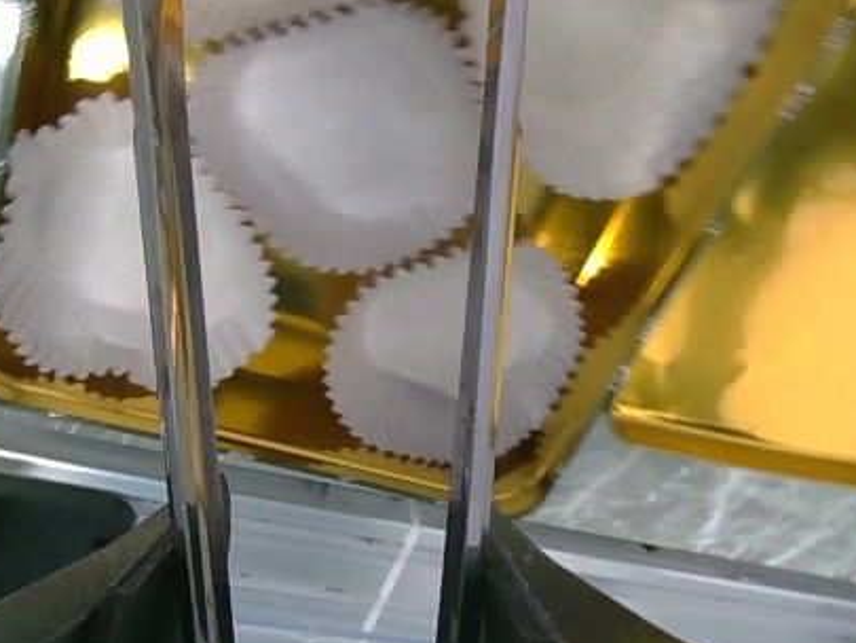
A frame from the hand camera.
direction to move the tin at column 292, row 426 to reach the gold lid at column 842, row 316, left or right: right
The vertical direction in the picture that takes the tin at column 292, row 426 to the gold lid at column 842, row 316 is up.
